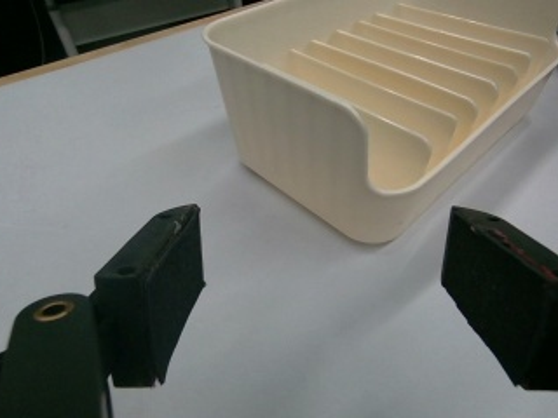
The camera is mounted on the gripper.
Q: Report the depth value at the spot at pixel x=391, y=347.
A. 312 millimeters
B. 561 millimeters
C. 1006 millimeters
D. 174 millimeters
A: D. 174 millimeters
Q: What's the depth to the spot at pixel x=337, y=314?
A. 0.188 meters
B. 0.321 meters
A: A. 0.188 meters
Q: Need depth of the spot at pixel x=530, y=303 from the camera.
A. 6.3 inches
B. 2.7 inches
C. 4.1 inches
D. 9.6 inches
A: B. 2.7 inches
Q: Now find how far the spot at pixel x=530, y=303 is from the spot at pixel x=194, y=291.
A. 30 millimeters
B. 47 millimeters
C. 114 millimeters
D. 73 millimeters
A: D. 73 millimeters
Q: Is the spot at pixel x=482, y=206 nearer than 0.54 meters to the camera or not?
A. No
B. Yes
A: B. Yes
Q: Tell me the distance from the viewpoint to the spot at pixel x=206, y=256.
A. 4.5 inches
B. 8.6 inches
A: B. 8.6 inches
